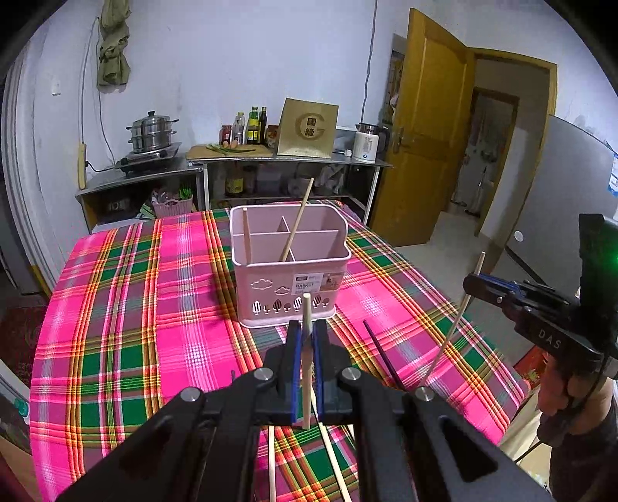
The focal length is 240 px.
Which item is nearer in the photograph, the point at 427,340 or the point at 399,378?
the point at 399,378

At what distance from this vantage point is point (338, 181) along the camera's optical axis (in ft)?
5.218

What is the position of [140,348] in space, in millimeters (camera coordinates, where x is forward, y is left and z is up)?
(255, 228, -114)

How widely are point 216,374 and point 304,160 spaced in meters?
1.110

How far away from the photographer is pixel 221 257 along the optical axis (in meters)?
0.436

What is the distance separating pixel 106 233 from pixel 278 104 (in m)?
1.338

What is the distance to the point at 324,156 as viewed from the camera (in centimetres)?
120.0

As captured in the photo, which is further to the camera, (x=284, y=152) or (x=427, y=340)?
(x=284, y=152)

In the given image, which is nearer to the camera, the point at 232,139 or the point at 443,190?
the point at 232,139

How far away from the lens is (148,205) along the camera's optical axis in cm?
106.7

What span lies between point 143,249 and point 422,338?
0.565 m

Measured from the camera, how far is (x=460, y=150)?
157.2cm

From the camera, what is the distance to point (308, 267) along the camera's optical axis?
282 mm

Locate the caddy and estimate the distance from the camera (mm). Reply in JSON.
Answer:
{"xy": [289, 278], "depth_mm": 286}

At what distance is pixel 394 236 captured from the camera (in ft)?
6.083

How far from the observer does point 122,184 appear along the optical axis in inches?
33.66

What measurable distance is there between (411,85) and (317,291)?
1.570 m

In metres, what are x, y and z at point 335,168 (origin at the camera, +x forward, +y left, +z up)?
(1.466, -0.199, 0.640)
